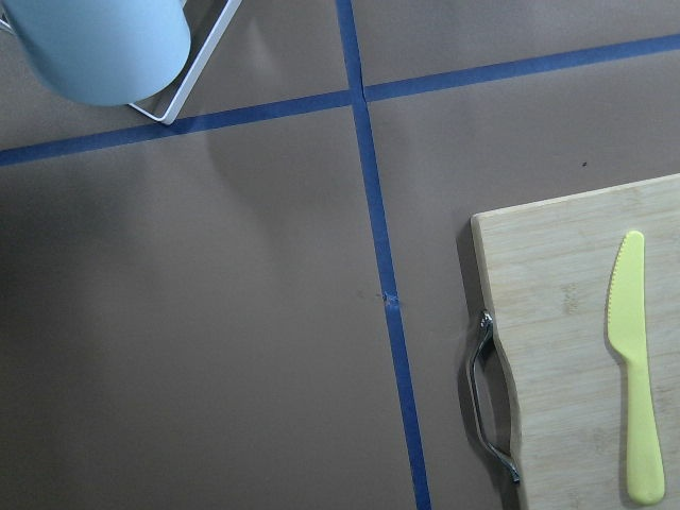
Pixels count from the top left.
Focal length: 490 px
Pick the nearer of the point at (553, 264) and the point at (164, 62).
the point at (164, 62)
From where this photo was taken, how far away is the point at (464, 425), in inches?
12.8 inches
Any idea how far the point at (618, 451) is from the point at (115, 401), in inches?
12.7 inches
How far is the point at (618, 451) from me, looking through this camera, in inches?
12.1 inches
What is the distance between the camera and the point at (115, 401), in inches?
12.7 inches
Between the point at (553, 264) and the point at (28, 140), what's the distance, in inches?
13.4 inches
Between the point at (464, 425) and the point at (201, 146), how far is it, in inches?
9.8 inches
